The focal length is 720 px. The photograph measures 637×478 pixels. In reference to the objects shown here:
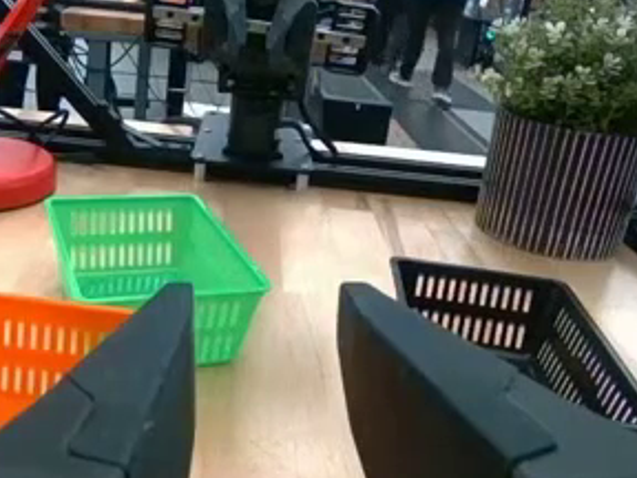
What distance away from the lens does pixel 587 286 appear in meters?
0.630

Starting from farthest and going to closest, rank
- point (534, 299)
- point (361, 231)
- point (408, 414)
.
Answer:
point (361, 231) → point (534, 299) → point (408, 414)

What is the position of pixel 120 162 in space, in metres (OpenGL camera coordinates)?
(-0.211, 0.081, -0.738)

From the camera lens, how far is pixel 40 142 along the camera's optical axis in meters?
0.722

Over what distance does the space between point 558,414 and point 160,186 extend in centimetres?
65.3

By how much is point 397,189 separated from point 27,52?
415mm

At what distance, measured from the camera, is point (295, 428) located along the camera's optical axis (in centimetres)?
39.3

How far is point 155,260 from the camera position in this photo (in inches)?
20.74

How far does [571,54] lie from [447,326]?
0.274 m

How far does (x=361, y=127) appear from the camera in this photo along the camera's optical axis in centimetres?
263.8

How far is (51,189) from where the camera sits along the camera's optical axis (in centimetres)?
63.6

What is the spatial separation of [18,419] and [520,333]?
46.3 centimetres

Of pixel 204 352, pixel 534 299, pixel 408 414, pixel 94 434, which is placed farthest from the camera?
pixel 534 299

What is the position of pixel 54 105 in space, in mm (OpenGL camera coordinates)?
(-304, 154, -783)

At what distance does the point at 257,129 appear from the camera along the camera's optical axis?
29.61 inches

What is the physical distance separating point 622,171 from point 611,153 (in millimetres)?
22

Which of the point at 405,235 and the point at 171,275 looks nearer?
the point at 171,275

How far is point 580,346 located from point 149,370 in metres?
0.409

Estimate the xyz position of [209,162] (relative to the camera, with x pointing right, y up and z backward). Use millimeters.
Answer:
(-115, 79, -730)

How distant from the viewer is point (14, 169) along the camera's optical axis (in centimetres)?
61.2

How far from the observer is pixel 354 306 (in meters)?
0.101

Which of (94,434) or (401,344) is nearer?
(94,434)

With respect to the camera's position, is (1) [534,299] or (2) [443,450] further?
(1) [534,299]
